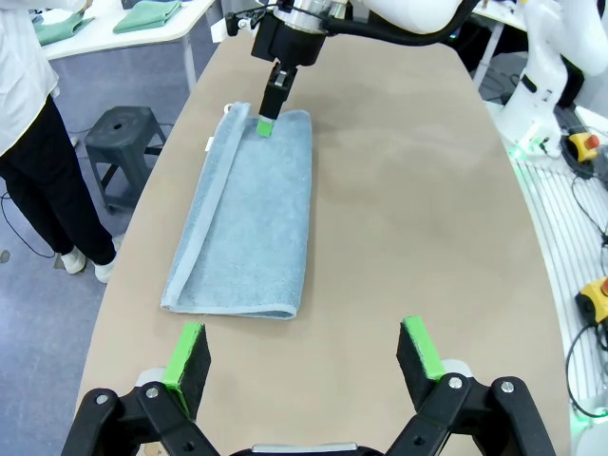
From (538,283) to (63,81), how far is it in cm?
323.0

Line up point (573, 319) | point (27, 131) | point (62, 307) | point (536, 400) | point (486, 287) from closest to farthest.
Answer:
point (536, 400)
point (486, 287)
point (573, 319)
point (27, 131)
point (62, 307)

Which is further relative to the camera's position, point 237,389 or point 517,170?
point 517,170

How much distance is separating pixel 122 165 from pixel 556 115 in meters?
1.588

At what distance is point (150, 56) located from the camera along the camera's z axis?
231.9 cm

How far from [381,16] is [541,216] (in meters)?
0.590

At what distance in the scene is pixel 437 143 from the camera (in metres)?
0.547

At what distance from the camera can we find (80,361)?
43.88 inches

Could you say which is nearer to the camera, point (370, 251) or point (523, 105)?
point (370, 251)

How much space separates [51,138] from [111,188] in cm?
84.9

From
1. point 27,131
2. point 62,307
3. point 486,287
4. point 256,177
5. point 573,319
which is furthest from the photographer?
point 62,307

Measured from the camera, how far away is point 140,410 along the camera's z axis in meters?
0.084

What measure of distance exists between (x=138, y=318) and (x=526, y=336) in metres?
0.479

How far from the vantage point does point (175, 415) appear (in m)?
0.079

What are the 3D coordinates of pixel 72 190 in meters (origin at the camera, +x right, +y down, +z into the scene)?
(-0.723, -0.136, 0.908)

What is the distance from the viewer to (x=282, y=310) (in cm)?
35.3

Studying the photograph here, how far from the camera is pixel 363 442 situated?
0.985 feet

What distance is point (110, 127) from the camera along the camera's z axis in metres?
1.218

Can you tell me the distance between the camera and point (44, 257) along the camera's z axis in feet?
4.414

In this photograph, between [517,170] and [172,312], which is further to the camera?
[517,170]

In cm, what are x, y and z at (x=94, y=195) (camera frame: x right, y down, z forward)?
(-108.6, -20.0, 156.1)

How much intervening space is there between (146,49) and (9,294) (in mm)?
2184

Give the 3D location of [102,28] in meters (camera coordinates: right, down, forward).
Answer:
(-0.639, -0.651, 0.823)
